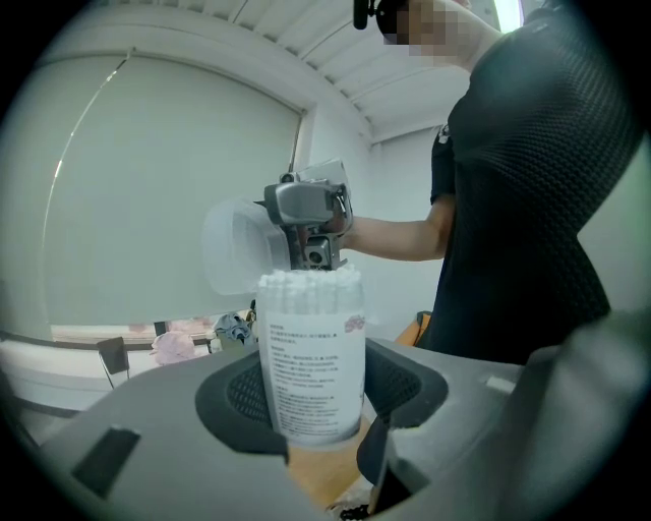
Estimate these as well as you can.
Input: For this image, determine the depth of the spot at pixel (420, 270).
Output: Close to 1.43 m.
Input: What distance is the spot at pixel (427, 272) from the camera at?
Output: Roughly 1.38 m from the viewpoint.
Input: Going by depth from the camera, is the spot at pixel (430, 156) the nearer one relative to the spot at pixel (268, 181)?
Output: No
Input: Looking at this photo, what's the depth of the spot at pixel (428, 154)?
Output: 1.38 m.
